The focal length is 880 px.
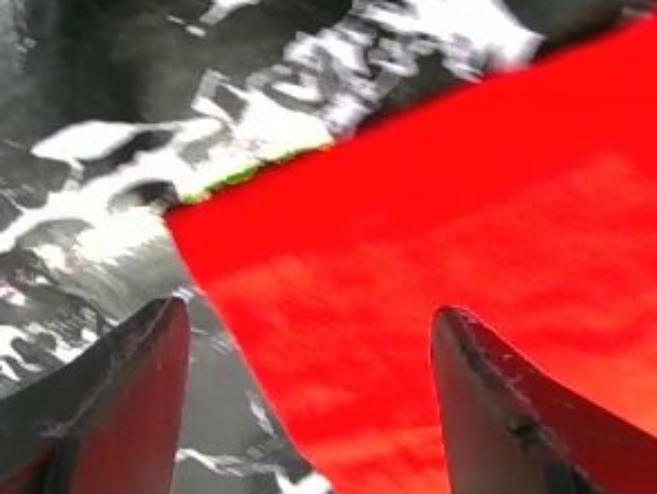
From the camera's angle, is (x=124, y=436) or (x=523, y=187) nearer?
(x=124, y=436)

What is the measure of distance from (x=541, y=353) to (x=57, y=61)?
0.122m

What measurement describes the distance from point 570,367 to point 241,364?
76 millimetres

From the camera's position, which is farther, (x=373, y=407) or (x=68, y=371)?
(x=373, y=407)

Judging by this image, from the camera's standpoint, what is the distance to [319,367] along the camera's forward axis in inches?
7.33

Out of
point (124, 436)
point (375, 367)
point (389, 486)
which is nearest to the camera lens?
point (124, 436)

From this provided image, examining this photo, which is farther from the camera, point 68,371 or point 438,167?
point 438,167

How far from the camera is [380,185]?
15.9 cm

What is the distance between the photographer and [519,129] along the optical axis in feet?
0.515

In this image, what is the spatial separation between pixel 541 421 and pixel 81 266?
0.317 feet

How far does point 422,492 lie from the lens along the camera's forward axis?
22.5 cm

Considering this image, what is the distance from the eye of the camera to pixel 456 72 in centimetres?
15.1

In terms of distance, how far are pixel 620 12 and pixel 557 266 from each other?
0.055m

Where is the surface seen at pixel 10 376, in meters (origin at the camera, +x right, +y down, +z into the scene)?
(-0.064, 0.026, 0.177)

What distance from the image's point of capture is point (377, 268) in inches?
6.63

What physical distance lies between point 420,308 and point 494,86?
0.049 meters

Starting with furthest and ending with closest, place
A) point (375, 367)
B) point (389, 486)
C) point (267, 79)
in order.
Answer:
point (389, 486) > point (375, 367) > point (267, 79)

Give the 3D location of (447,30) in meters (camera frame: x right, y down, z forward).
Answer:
(0.020, -0.036, 0.146)

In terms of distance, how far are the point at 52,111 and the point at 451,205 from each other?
73mm

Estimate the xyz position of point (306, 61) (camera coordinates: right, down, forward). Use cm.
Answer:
(-0.4, -3.1, 14.4)

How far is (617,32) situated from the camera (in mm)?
152

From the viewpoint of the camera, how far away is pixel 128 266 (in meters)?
0.164

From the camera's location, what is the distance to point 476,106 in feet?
0.509
